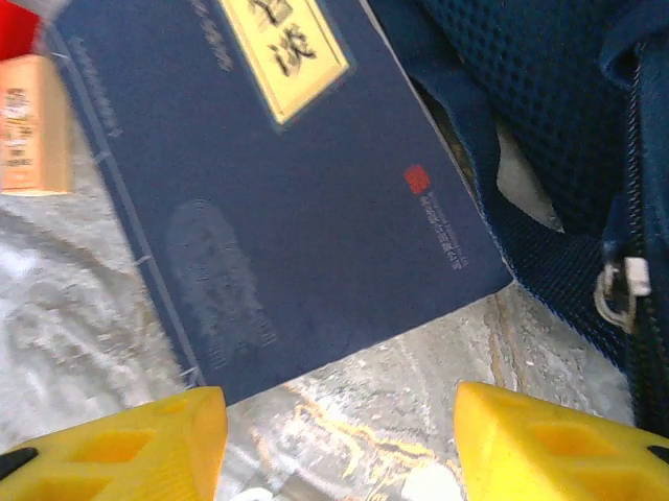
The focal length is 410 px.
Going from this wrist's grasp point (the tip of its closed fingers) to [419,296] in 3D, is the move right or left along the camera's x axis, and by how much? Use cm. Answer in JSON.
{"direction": "right", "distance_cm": 2.3}

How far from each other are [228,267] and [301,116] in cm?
5.9

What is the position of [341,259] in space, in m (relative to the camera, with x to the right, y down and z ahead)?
(0.002, 0.003, 0.128)

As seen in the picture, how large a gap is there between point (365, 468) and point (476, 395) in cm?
7.9

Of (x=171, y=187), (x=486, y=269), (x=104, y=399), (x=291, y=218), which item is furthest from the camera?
(x=104, y=399)

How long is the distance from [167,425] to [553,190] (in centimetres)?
11.2

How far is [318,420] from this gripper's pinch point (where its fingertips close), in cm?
6.3

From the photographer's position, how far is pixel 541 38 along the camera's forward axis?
0.11 metres

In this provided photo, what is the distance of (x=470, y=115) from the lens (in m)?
0.12

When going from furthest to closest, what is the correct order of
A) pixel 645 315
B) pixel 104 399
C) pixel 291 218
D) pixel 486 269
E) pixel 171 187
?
pixel 104 399 → pixel 171 187 → pixel 291 218 → pixel 486 269 → pixel 645 315

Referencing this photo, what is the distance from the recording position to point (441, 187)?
0.370ft

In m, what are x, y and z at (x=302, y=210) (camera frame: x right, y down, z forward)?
(-0.011, -0.013, 0.133)

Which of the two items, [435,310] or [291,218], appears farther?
[291,218]

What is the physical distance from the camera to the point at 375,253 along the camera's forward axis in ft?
0.40

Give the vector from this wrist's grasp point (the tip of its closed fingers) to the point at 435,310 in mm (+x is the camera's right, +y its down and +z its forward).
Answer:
(26, -19, 20)

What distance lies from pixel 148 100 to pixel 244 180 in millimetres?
58

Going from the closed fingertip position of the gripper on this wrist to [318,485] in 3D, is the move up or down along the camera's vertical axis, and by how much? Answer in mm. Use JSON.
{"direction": "down", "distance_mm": 52}

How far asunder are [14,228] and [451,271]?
0.22 metres

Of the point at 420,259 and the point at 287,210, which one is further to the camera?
the point at 287,210

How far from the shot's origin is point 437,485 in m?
0.14

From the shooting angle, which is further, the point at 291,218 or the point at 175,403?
the point at 291,218

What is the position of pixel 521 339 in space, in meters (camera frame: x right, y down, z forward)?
(0.056, 0.027, 0.123)

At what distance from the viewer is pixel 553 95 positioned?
10.7 cm

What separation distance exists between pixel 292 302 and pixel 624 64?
107mm

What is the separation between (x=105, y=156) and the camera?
0.17 m

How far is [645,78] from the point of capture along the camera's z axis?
74mm

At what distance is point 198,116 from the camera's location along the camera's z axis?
0.15 m
